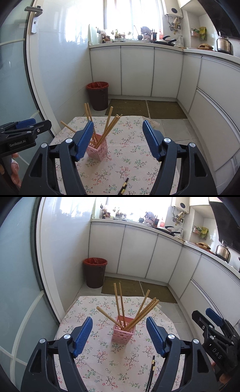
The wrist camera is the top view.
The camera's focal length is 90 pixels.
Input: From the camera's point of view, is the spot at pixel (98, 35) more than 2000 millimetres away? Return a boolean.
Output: False
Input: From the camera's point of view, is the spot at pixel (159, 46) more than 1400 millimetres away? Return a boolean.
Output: False
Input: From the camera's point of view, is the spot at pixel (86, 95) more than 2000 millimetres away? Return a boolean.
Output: False
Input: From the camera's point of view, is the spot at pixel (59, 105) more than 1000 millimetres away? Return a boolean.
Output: False
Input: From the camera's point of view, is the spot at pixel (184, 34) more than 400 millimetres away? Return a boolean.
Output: True
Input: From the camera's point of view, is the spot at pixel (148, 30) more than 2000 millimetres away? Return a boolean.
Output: False
